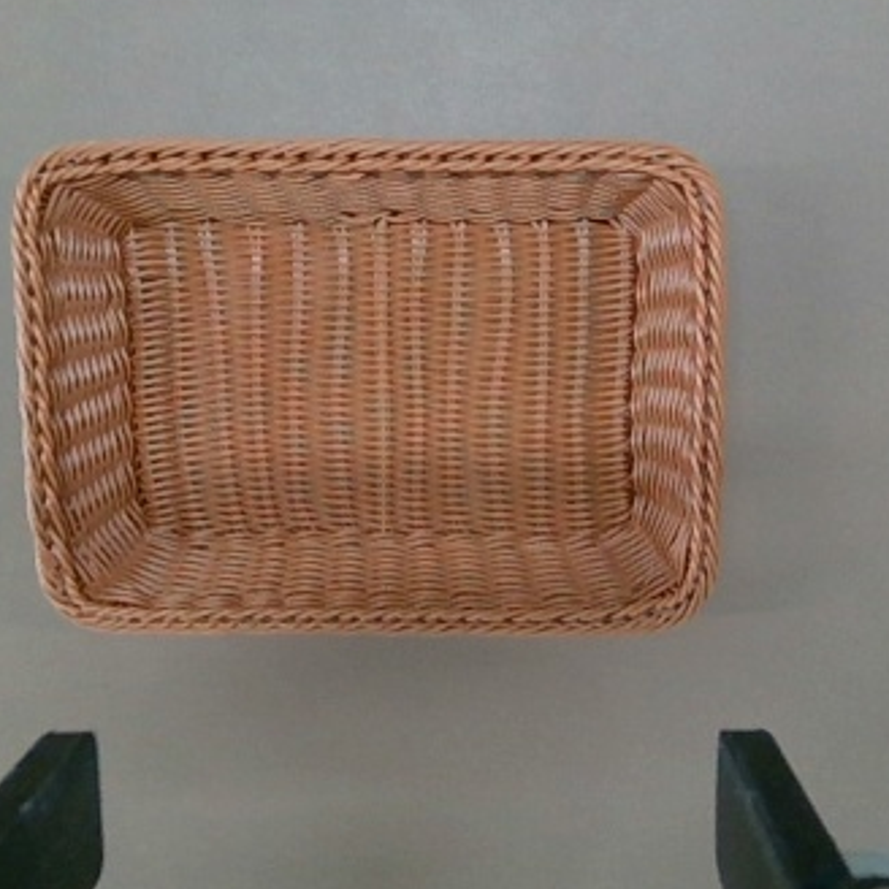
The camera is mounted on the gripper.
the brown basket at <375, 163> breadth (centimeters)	24.3
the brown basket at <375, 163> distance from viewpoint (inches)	19.9
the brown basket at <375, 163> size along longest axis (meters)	0.345
